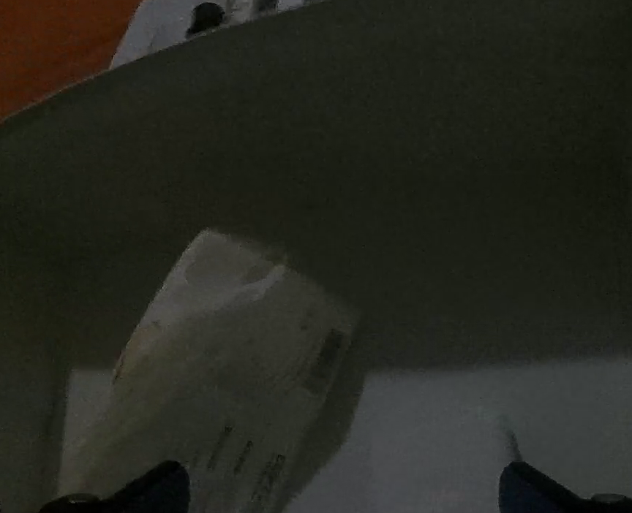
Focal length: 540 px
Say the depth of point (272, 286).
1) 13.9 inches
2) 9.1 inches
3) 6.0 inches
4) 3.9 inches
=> 2)
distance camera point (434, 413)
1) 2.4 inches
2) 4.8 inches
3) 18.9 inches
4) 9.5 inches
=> 4)
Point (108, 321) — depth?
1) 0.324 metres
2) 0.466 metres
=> 1)
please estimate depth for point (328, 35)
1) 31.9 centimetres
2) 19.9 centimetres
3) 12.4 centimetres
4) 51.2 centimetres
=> 2)
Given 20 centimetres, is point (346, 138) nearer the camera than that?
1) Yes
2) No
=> 2)
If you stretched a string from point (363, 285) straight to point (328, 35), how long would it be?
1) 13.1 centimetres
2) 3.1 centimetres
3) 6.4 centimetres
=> 1)
